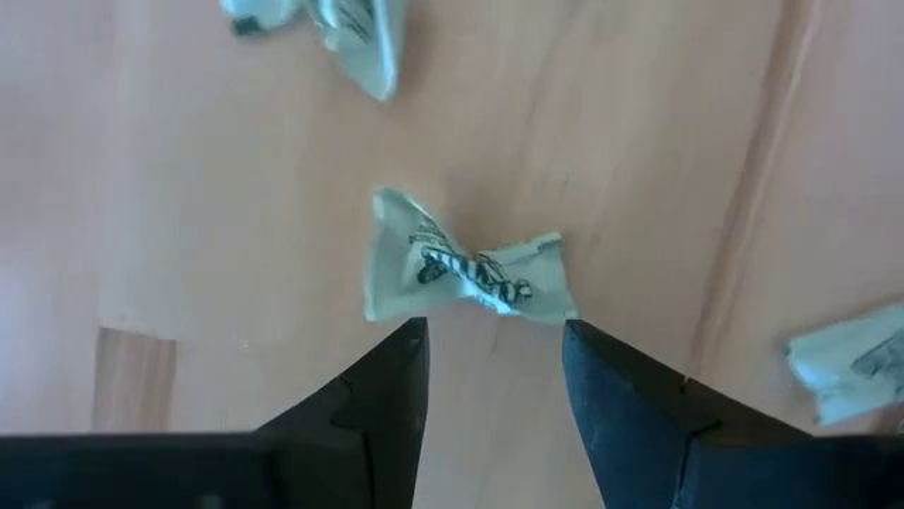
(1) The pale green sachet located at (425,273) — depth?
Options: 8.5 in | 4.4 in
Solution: 4.4 in
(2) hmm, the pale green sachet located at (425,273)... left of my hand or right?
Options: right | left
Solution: left
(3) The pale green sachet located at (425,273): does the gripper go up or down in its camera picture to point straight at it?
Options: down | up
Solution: up
